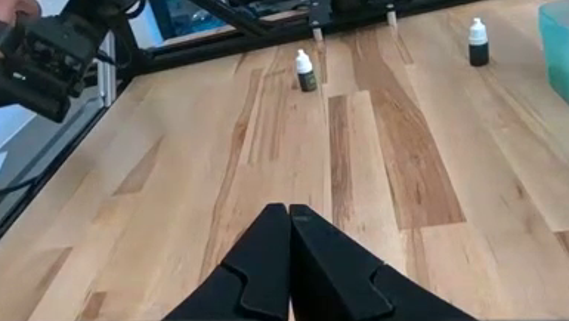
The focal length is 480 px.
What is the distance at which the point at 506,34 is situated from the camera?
0.535 m

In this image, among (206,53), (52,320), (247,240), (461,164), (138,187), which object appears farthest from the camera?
(206,53)

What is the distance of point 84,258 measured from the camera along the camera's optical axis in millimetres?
362

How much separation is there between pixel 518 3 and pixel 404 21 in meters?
0.139

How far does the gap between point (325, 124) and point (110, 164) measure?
22.9 cm

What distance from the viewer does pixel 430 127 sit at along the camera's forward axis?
40.9 centimetres

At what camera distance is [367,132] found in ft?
1.392

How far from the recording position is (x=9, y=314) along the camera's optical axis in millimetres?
328

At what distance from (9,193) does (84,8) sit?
0.240m

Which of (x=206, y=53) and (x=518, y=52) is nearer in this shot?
(x=518, y=52)

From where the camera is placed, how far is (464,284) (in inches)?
10.69

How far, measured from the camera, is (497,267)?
278 millimetres

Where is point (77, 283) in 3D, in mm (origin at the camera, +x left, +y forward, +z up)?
(151, 339, -89)

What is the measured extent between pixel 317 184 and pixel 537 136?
0.542 feet

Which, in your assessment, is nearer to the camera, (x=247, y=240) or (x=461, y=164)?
(x=247, y=240)

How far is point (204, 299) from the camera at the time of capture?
0.208 ft

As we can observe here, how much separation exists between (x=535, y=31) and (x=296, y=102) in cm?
26.8

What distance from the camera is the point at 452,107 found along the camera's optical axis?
0.428m

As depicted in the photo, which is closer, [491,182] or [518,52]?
[491,182]

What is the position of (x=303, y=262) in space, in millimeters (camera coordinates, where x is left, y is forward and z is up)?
(-3, 84, -17)

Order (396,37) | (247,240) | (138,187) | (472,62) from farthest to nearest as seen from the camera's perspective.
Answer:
(396,37) > (472,62) > (138,187) > (247,240)

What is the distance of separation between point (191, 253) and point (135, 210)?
0.293ft

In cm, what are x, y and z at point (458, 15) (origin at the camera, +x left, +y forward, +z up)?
(-21.7, 61.2, 18.2)
